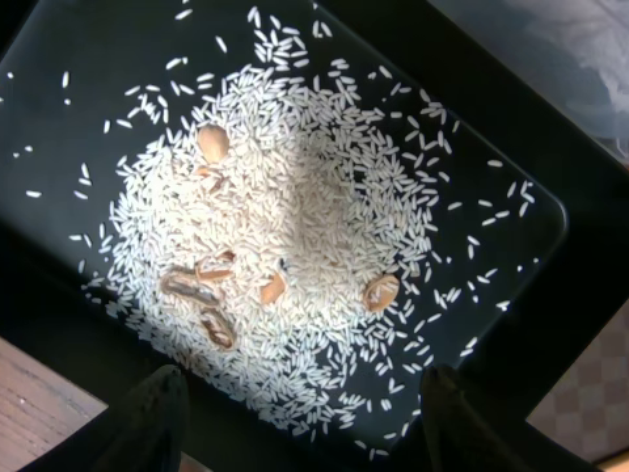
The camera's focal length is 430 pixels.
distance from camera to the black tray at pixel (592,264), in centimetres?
18.4 cm.

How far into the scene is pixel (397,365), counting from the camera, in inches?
Maybe 8.0 in.

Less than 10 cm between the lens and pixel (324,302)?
No

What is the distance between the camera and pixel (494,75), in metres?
Around 0.158 m.

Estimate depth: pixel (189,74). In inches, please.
Close to 7.0 in.

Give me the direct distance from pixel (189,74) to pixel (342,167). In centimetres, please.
About 7.6 cm, straight-line.

